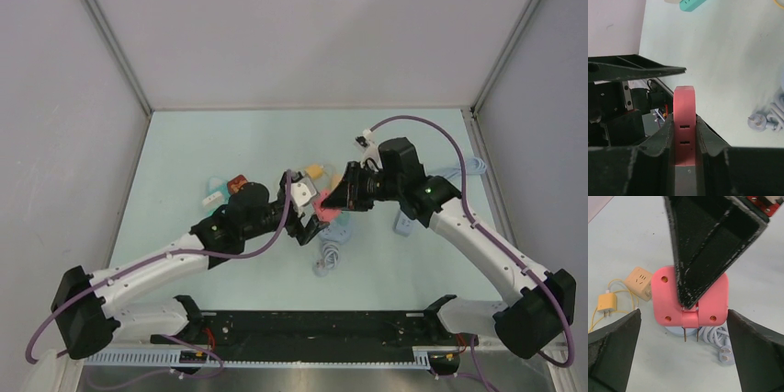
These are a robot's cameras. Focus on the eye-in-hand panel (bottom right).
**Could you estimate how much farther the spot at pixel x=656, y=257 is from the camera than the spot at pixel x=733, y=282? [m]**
0.063 meters

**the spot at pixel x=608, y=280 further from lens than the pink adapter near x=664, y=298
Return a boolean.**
True

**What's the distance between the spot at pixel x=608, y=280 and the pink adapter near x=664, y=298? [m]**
0.374 meters

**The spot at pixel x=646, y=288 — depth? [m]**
0.372 meters

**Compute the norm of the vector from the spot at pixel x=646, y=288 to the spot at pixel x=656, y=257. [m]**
0.135 meters

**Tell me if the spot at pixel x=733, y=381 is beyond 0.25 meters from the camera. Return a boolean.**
True

